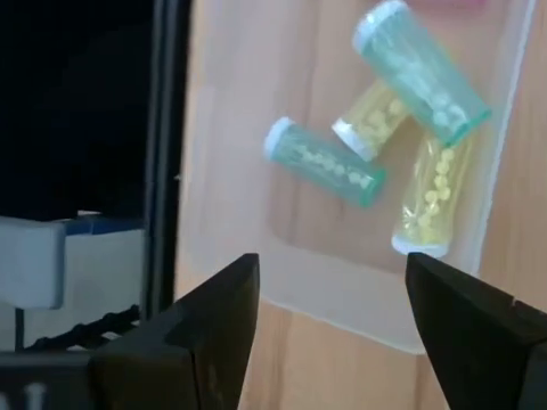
From this vantage point, how far off is the point at [220, 120] (centimetres)? Round it. Format: JSON
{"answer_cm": 25}
From this vantage point, how far off is the point at [435, 387] (centimetres)? Round it. Format: JSON
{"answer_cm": 19}
From this vantage point, how far off is the point at [327, 378] (centimetres)? Round it. Format: JSON
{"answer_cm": 22}
From this vantage point, how far off is the point at [383, 355] (centimetres)? Round it. Format: JSON
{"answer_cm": 20}
